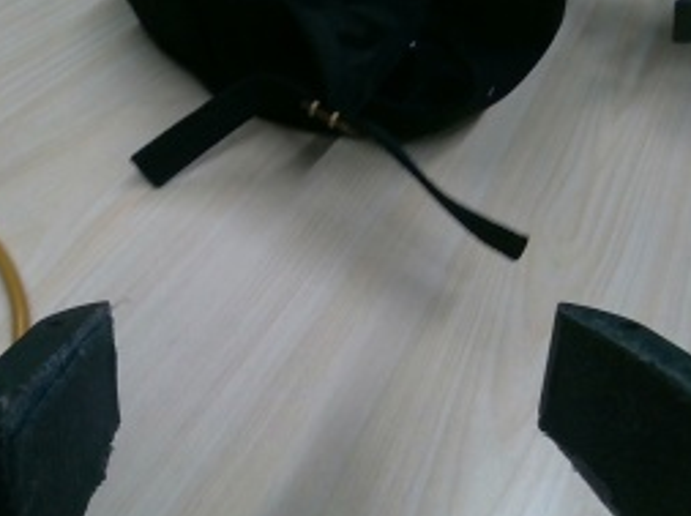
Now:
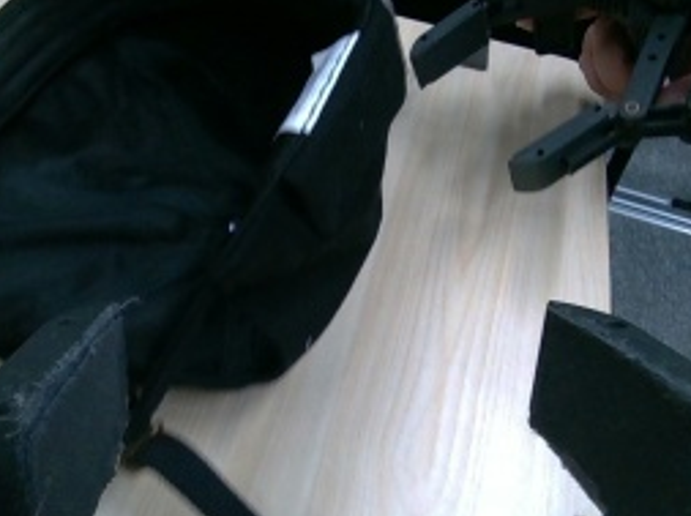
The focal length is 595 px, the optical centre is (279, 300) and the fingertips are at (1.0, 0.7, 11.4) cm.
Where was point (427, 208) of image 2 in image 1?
[585, 68]
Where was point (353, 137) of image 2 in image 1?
out of view
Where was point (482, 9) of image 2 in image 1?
out of view
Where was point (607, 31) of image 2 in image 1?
out of view
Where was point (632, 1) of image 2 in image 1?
out of view
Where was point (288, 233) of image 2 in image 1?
out of view
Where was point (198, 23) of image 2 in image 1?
out of view
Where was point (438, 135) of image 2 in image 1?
[599, 21]
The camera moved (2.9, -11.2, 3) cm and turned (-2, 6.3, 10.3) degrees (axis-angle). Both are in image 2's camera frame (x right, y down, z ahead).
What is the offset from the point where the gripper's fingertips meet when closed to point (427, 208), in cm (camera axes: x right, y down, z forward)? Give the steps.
Match in image 1: (585, 68)
Lens distortion: small
Corrected for the turn = (585, 68) rotated by (2, -6.3, -10.3) degrees = (465, 11)
Shift in y = 11 − 208 = -197 px
Pixels from centre = 11 − 300 = -289 px
Depth = (focal length × move down − pixels from centre × move ahead) ÷ shift = (595 × (-11.2) − (-289) × 3) ÷ (-197) = (-6664 − (-867)) ÷ (-197) = -5797 ÷ (-197) = 29.4 cm
Right of the camera = (x − centre x) × depth ÷ focal length = (427 − 279) × 29.4 ÷ 595 = 7.3 cm
Down from the camera = (y − centre y) × depth ÷ focal length = (208 − 300) × 29.4 ÷ 595 = -4.5 cm
Offset = (right, down, depth) − fingertips = (7.3, -4.5, 29.4) − (1.0, 0.7, 11.4) = (6.3, -5.2, 18.0) cm
If I closed now, would that point be between the fingertips? no
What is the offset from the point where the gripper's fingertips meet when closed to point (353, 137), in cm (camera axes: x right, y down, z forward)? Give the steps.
Match in image 1: out of view, so can't triangulate
Depth by eye ≈ 16.9 cm
Right of the camera = (x − centre x) × depth ÷ focal length = (353 − 279) × 16.9 ÷ 595 = 2.1 cm
Down from the camera = (y − centre y) × depth ÷ focal length = (137 − 300) × 16.9 ÷ 595 = -4.6 cm
Offset = (right, down, depth) − fingertips = (2.1, -4.6, 16.9) − (1.0, 0.7, 11.4) = (1.1, -5.3, 5.5) cm
If I closed now, would that point be between the fingertips? no
